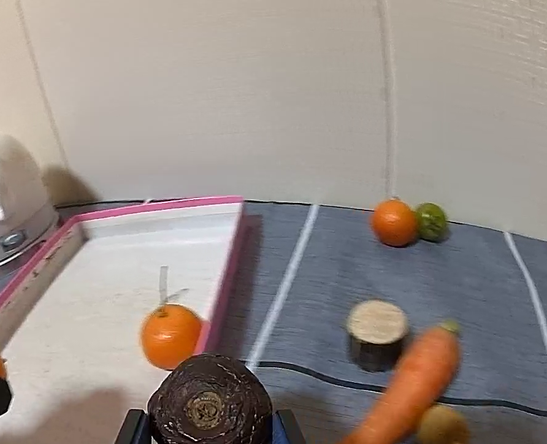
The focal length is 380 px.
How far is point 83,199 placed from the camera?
46.8 cm

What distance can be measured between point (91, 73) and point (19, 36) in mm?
129

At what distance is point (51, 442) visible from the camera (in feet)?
0.513

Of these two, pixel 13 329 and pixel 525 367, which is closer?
pixel 525 367

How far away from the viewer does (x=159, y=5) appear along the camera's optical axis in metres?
0.317

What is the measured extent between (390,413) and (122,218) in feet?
1.013

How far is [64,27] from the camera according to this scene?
346mm

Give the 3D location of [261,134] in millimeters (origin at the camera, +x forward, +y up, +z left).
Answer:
(363, 86, 9)

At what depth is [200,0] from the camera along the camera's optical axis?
1.009ft

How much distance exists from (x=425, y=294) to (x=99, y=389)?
0.228 metres

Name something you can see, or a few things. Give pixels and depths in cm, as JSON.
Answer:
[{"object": "green fruit", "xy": [432, 222], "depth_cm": 30.1}, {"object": "dark wrinkled avocado", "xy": [210, 421], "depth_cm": 10.0}, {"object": "kiwi", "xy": [444, 433], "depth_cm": 13.7}, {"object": "carrot", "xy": [408, 394], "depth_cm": 15.8}]

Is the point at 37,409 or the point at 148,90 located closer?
the point at 37,409

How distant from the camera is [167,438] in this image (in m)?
0.096

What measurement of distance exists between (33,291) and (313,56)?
1.060 feet

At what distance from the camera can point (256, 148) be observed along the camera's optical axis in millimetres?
372

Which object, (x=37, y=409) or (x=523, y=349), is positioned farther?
(x=523, y=349)

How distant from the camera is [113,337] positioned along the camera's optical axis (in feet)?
0.761

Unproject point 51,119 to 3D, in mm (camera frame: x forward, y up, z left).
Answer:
(416, 150, 272)
